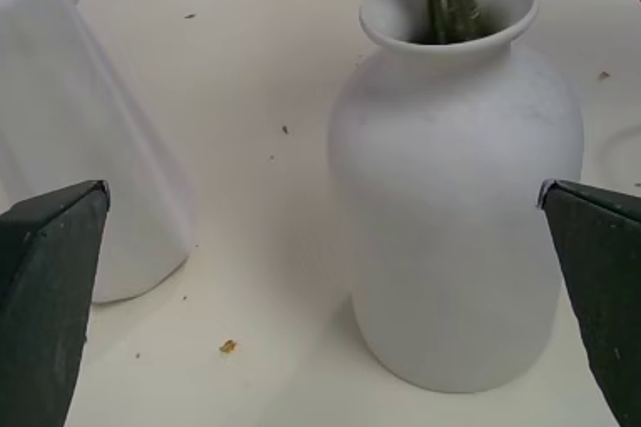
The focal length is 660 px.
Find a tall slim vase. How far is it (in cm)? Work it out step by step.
Position in the image: (69, 154)
Endpoints: (0, 175), (129, 91)
Size in pixels = √((129 − 0)² + (175 − 91)²) = 154 px
Physical size ≈ 6.1 cm
Depth = focal length × physical size ÷ size in pixels = 660 × 6.1 ÷ 154 = 26.1 cm
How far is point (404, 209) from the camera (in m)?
0.187
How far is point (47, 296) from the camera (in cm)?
7.6
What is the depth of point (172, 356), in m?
0.260
